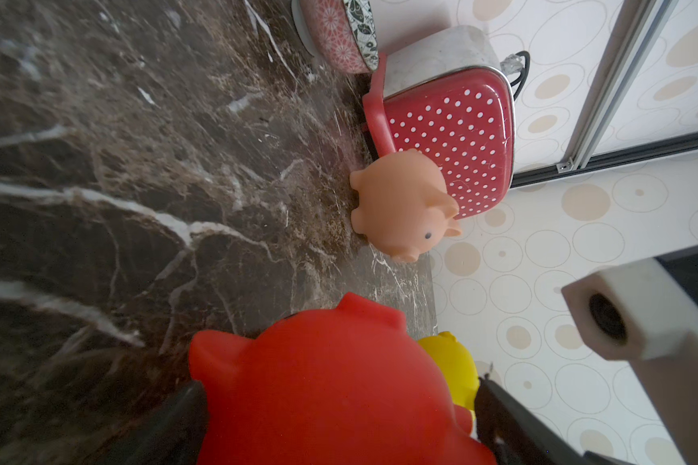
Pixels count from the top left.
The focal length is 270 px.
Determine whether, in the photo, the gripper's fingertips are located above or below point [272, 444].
above
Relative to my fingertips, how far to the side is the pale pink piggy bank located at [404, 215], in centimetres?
6.8 centimetres to the right
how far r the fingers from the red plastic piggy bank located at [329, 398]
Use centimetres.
1.5 centimetres
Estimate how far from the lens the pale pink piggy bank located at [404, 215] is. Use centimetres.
27.6 centimetres
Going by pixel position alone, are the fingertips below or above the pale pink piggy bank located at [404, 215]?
below
